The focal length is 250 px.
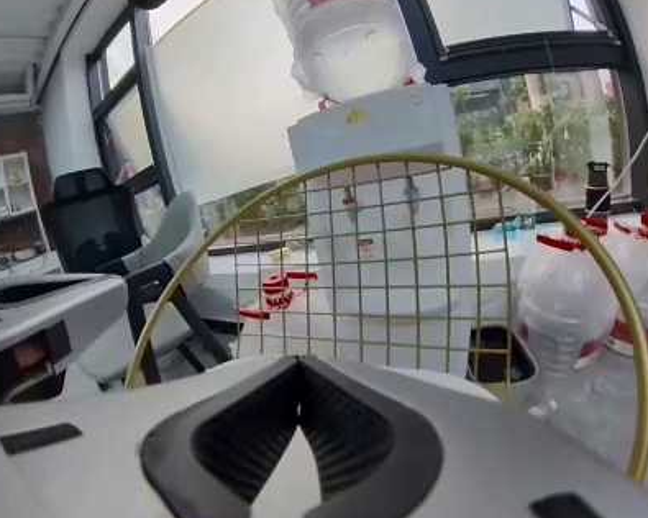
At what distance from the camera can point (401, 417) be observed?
6.4 cm

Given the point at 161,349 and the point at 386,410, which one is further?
the point at 161,349

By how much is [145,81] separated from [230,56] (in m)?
0.751

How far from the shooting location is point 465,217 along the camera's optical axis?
378mm

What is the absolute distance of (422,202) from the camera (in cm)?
39.5

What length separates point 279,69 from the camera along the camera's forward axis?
1006mm

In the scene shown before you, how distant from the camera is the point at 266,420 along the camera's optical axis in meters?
0.087

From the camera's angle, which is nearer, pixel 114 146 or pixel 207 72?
pixel 207 72

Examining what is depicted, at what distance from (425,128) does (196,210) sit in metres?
0.636

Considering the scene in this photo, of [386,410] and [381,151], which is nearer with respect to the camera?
[386,410]

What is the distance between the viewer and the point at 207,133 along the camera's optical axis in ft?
4.212

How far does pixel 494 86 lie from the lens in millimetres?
814

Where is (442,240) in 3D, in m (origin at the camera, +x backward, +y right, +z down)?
(-0.406, 0.202, -0.030)

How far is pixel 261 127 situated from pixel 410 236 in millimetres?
1097

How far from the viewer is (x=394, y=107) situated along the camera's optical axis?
0.355m

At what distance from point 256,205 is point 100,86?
2.736 m

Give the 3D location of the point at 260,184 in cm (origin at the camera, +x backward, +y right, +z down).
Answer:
(-130.1, -35.3, -41.5)
